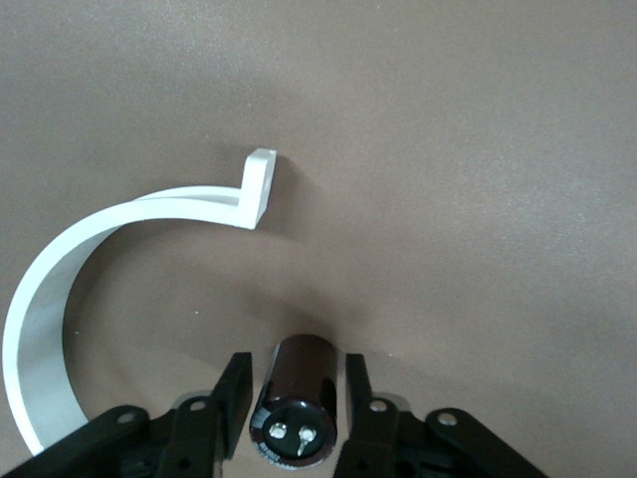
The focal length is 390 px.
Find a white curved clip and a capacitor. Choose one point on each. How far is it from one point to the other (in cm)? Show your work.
White curved clip: at (59, 259), depth: about 13.9 cm
Capacitor: at (299, 397), depth: about 12.3 cm
Difference across the image: about 9.8 cm
Depth difference = 13.9 - 12.3 = 1.6 cm
Distance = sqrt(difference across the image^2 + depth difference^2) = sqrt(9.8^2 + 1.6^2) = 9.9 cm
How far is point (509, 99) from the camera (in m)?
0.140
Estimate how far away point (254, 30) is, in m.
0.140
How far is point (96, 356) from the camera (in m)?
0.173
